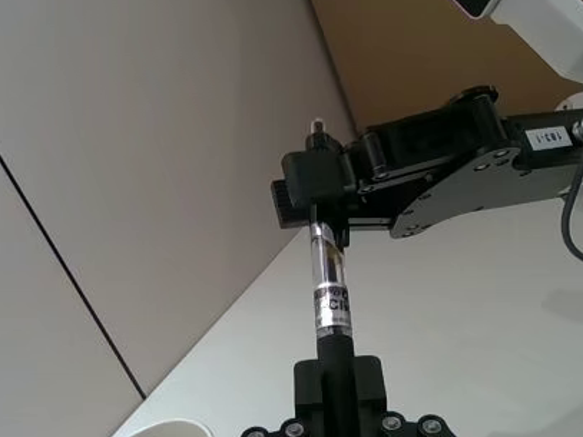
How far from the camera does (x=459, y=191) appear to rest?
0.218 metres

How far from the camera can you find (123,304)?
1.923 feet

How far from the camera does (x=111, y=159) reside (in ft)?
1.912

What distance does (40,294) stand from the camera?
1.696 feet

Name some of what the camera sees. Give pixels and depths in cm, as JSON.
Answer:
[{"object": "pen", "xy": [330, 298], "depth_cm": 17.7}]

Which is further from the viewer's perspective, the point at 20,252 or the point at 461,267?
the point at 461,267

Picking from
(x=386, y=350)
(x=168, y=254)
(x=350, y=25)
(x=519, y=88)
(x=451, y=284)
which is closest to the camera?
(x=386, y=350)

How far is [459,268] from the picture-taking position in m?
0.612

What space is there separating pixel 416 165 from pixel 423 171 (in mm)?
11

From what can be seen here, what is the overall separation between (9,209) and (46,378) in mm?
154

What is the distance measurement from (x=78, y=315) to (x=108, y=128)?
18.9cm

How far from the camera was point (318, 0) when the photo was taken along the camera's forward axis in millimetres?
845

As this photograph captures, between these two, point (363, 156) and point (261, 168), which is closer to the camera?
point (363, 156)

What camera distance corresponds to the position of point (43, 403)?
1.688 feet

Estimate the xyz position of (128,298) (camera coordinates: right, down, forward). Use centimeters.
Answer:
(-16.7, 8.2, 59.2)

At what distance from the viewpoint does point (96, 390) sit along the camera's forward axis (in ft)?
1.824

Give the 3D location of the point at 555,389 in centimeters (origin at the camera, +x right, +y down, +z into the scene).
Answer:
(19.6, 12.7, 41.7)

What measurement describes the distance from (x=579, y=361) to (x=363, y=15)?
0.576 metres
